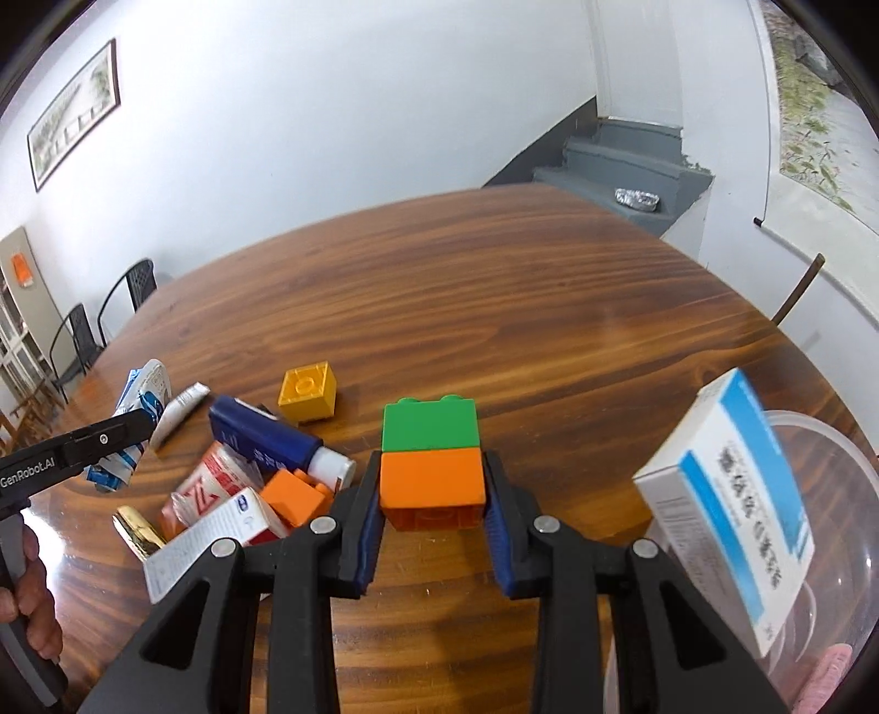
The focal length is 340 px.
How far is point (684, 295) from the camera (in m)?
0.26
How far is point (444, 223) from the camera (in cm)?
46.8
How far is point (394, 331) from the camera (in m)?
0.27
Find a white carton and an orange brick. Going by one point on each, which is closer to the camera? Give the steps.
White carton: pixel (697, 497), depth: about 7.2 cm
Orange brick: pixel (426, 489), depth: about 9.5 cm
Compare the depths: 7.2 < 9.5
Answer: white carton
